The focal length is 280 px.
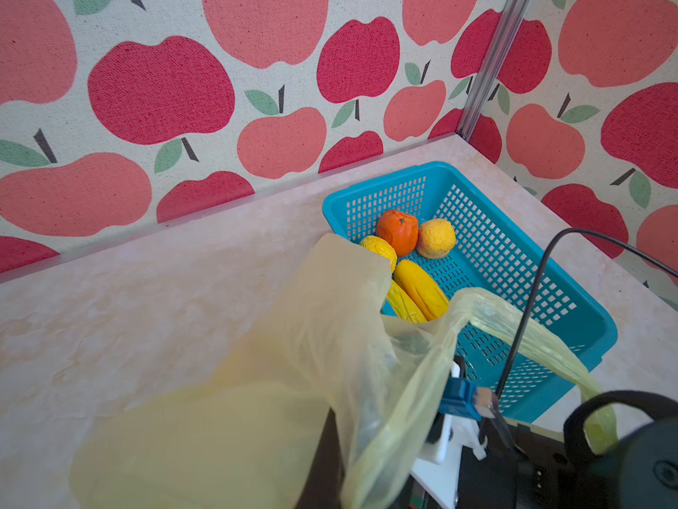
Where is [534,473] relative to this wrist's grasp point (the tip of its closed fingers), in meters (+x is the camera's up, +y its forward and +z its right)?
(-0.056, 0.051, 0.100)

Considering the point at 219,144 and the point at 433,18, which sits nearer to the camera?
the point at 219,144

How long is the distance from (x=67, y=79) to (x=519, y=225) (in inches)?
30.10

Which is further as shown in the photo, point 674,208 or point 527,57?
point 527,57

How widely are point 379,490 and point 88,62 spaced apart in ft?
1.676

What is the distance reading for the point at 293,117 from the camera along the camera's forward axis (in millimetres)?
541

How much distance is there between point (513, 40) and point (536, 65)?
79 millimetres

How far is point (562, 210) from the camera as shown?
2.182 ft

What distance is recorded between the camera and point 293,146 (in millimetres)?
584

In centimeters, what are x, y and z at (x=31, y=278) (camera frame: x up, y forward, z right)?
(-3.3, 44.4, -46.7)

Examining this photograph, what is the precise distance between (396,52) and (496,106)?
0.334 meters

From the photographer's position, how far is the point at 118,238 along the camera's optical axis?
524mm

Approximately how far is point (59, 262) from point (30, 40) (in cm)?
29.8

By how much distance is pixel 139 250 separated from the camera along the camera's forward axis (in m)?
0.485

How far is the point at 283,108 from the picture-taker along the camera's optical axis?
521mm

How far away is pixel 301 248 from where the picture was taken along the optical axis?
513mm

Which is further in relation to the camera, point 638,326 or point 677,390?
point 638,326

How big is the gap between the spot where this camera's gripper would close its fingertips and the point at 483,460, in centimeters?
11.0

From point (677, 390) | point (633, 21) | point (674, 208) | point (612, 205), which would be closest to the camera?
point (677, 390)

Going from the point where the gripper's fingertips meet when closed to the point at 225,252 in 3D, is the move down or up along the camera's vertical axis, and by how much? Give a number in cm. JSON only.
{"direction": "up", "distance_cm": 5.3}

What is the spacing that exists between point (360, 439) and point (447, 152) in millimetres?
749

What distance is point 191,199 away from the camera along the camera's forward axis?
54.9 cm

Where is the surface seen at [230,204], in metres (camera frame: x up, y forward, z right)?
(0.094, 0.573, -0.217)

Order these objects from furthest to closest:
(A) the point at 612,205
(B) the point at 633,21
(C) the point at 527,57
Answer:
(C) the point at 527,57 > (A) the point at 612,205 > (B) the point at 633,21

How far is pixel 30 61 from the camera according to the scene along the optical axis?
0.332m

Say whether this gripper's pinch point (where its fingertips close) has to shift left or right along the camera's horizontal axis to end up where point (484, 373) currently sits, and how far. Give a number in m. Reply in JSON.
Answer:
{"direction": "right", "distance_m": 0.209}

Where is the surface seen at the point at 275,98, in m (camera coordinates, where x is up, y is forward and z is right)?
(0.258, 0.502, -0.113)
